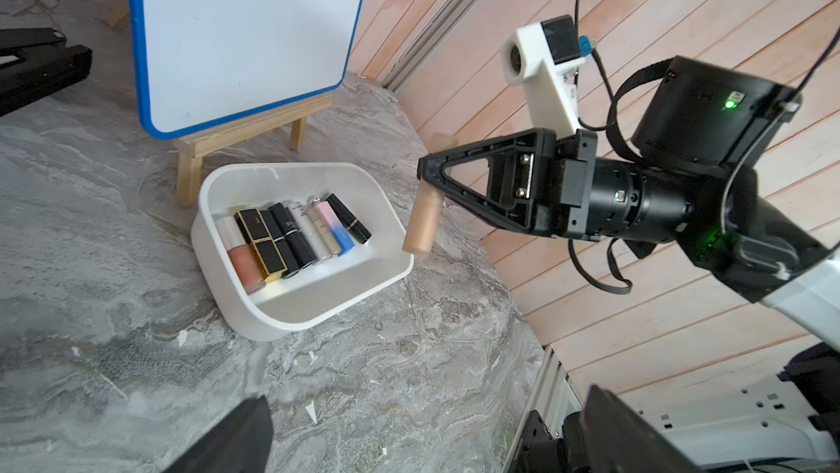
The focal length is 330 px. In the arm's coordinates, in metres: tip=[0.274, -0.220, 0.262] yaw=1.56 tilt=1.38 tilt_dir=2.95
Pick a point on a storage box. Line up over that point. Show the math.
Storage box: at (317, 315)
Going straight down, the gripper lands: below the image
Offset right in the image ~ 0.036 m
Offset up in the image ~ 0.130 m
Image right, in the arm's axes = (cos(yaw), sin(yaw)) = (cos(1.56), sin(1.56)) = (0.011, 1.000)
Image up, in the arm's axes = (-sin(yaw), cos(yaw)) = (-1.000, 0.011)
Move = offset right * image right + offset up * image up = 0.036 * (0.011, 1.000) + 0.130 * (-1.000, 0.011) = (-0.130, 0.037) m
Target = tip + move = (0.274, -0.220) + (-0.130, 0.037) = (0.144, -0.183) m
Length of the move = sqrt((-0.130)**2 + 0.037**2) = 0.135 m
Already lined up (within 0.02 m)? 0.135 >= 0.02, so no
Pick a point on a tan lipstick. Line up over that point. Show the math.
Tan lipstick: at (422, 223)
Going straight down, the gripper lands: below the image
Offset right in the image ~ 0.035 m
Offset up in the image ~ 0.129 m
Image right, in the arm's axes = (cos(yaw), sin(yaw)) = (cos(1.56), sin(1.56)) = (0.011, 1.000)
Image up, in the arm's axes = (-sin(yaw), cos(yaw)) = (-1.000, 0.011)
Move = offset right * image right + offset up * image up = 0.035 * (0.011, 1.000) + 0.129 * (-1.000, 0.011) = (-0.129, 0.036) m
Target = tip + move = (0.274, -0.220) + (-0.129, 0.036) = (0.145, -0.184) m
Length of the move = sqrt((-0.129)**2 + 0.036**2) = 0.134 m
Already lined up (within 0.02 m)? 0.134 >= 0.02, so no
